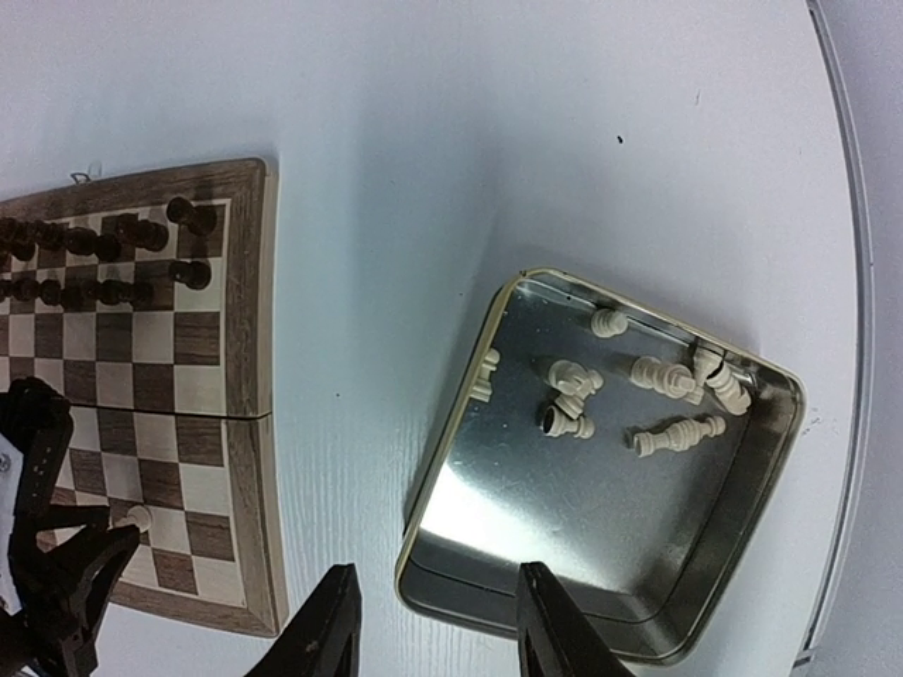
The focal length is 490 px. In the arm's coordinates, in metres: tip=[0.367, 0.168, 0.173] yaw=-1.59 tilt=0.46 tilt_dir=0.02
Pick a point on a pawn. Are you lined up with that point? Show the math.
Pawn: pixel (184, 212)
Where the gripper would land: (443, 453)
Gap right in the picture ≈ -0.128 m
Gap up in the picture ≈ 0.118 m
Picture right, in the arm's axes = (cos(yaw), sin(yaw)) = (cos(-1.59), sin(-1.59)) = (-0.019, -1.000)
Picture up, in the arm's axes = (-sin(yaw), cos(yaw)) = (1.000, -0.019)
Move = gap right × picture right + gap up × picture up = -0.128 × (-0.019, -1.000) + 0.118 × (1.000, -0.019) = (0.120, 0.126) m
Target = tip + move = (0.367, 0.168) + (0.120, 0.126) = (0.487, 0.294) m
Distance to move = √(0.120² + 0.126²) = 0.174 m
Lined up (within 0.02 m)? 0.174 ≥ 0.02, so no
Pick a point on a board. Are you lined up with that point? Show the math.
Board: pixel (164, 380)
Where the gripper would land: (443, 453)
Gap right in the picture ≈ -0.160 m
Gap up in the picture ≈ 0.031 m
Picture right, in the arm's axes = (cos(yaw), sin(yaw)) = (cos(-1.59), sin(-1.59)) = (-0.019, -1.000)
Picture up, in the arm's axes = (-sin(yaw), cos(yaw)) = (1.000, -0.019)
Move = gap right × picture right + gap up × picture up = -0.160 × (-0.019, -1.000) + 0.031 × (1.000, -0.019) = (0.034, 0.159) m
Target = tip + move = (0.367, 0.168) + (0.034, 0.159) = (0.401, 0.327) m
Distance to move = √(0.034² + 0.159²) = 0.163 m
Lined up (within 0.02 m)? 0.163 ≥ 0.02, so no
